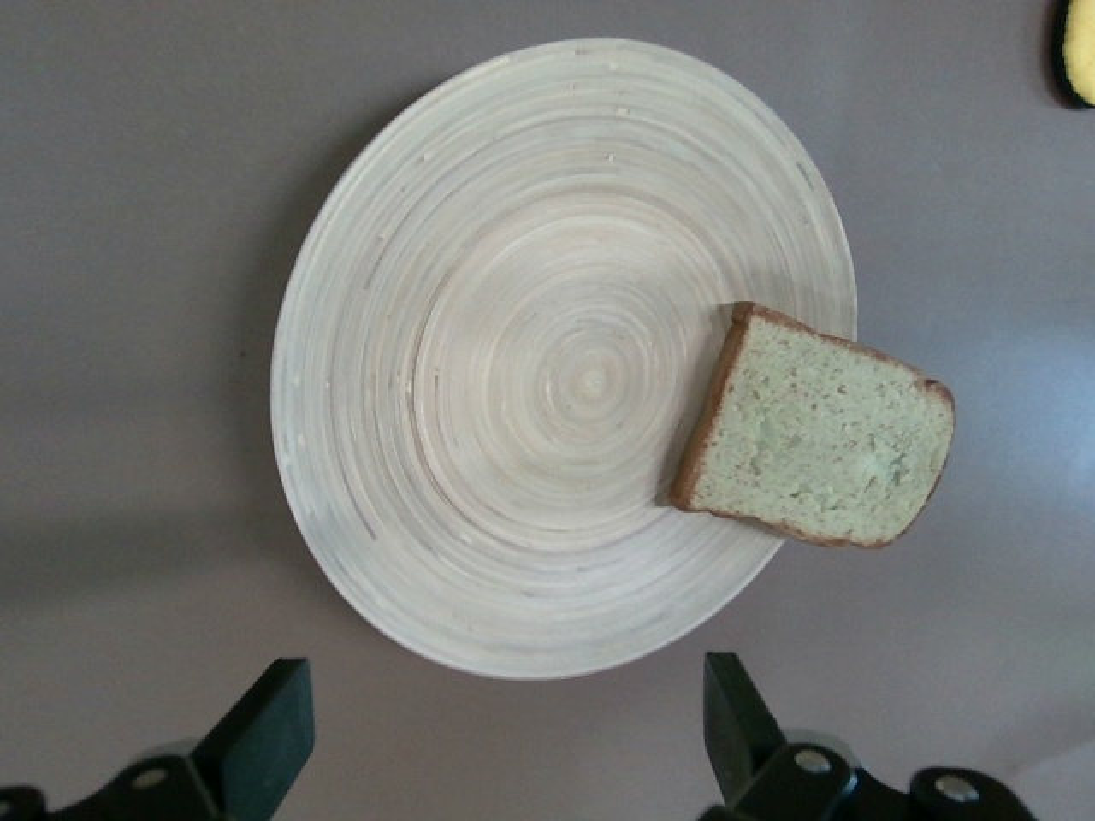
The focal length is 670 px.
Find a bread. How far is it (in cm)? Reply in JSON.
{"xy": [818, 440], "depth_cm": 35.9}
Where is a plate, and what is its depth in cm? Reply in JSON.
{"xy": [522, 264], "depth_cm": 30.9}
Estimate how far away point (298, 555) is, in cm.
31.2
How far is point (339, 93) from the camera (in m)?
0.27
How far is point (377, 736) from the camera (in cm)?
35.3
